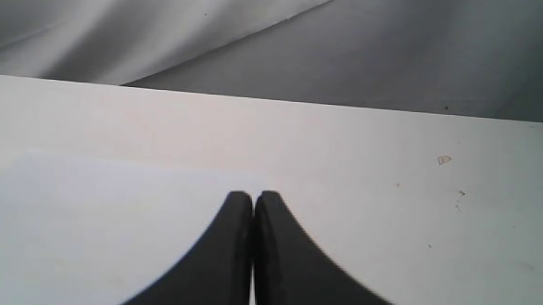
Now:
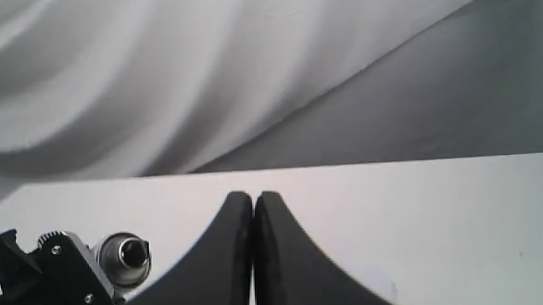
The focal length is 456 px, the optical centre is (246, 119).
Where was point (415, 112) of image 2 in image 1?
[327, 75]
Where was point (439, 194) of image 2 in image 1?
[334, 130]
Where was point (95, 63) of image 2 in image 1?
out of view
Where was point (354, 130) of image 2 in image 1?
[265, 82]
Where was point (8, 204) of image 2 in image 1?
out of view
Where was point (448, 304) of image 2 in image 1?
[319, 215]
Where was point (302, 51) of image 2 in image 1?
out of view
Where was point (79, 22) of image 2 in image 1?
out of view
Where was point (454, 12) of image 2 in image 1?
out of view
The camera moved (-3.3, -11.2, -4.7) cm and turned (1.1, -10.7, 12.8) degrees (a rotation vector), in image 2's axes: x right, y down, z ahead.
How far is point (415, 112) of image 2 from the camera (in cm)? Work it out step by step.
Same point in image 1: (327, 75)
Lens distortion: small
With the camera's turn undone = (327, 75) rotated by (-1.1, 10.7, -12.8) degrees = (406, 54)
Parallax in y = 54 − 112 = -58 px
Pixels from centre = 54 − 119 = -65 px
Depth = (focal length × move down − pixels from centre × move ahead) ÷ parallax = (456 × (-11.2) − (-65) × (-4.7)) ÷ (-58) = (-5107.2 − 305.5) ÷ (-58) = -5412.7 ÷ (-58) = 93.3 cm
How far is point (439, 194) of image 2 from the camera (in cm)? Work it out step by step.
Same point in image 1: (334, 130)
Lens distortion: small
With the camera's turn undone = (334, 130) rotated by (-1.1, 10.7, -12.8) degrees = (427, 109)
Parallax in y = 109 − 194 = -85 px
Pixels from centre = 109 − 119 = -10 px
Depth = (focal length × move down − pixels from centre × move ahead) ÷ parallax = (456 × (-11.2) − (-10) × (-4.7)) ÷ (-85) = (-5107.2 − 47) ÷ (-85) = -5154.2 ÷ (-85) = 60.6 cm
